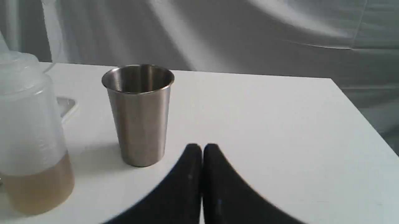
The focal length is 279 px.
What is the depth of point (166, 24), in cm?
93.0
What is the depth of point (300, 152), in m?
0.453
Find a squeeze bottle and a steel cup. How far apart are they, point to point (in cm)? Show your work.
Squeeze bottle: pixel (30, 136), depth ≈ 27.2 cm
Steel cup: pixel (139, 115), depth ≈ 33.6 cm
Offset in the image plane ≈ 9.3 cm
Depth offset = 33.6 − 27.2 = 6.4 cm
Total distance = √(offset in the image plane² + depth offset²) = √(9.3² + 6.4²) = 11.3 cm
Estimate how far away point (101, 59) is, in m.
1.002
